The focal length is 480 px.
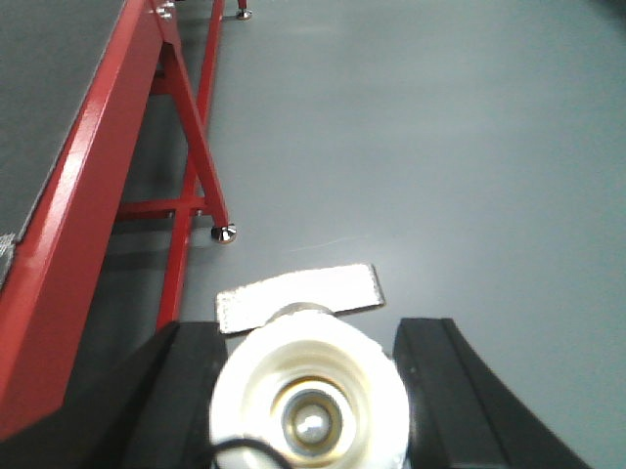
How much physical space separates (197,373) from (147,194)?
1.593 m

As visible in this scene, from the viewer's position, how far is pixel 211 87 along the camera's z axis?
1930 millimetres

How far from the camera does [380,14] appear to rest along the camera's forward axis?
2.235 meters

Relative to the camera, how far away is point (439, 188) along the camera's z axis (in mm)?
1537

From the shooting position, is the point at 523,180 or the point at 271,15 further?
the point at 271,15

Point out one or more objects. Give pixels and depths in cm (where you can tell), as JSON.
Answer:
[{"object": "valve", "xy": [309, 403], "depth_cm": 11.8}, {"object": "flat silver handle", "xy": [298, 296]}]

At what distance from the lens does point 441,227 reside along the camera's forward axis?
56.67 inches

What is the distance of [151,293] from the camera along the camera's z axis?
1.395 metres

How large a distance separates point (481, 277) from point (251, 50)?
139.8 cm

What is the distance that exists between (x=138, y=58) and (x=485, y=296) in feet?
3.354

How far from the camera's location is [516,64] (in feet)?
6.286

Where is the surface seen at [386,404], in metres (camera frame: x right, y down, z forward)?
(0.019, 0.042, 0.108)

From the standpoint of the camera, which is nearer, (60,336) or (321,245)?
(60,336)

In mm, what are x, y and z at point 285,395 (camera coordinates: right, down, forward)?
(-4, 44, 116)

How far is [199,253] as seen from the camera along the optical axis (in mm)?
1493

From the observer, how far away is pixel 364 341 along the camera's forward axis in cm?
12.6

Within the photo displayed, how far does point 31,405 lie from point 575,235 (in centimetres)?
140.6

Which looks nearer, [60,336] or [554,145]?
[60,336]
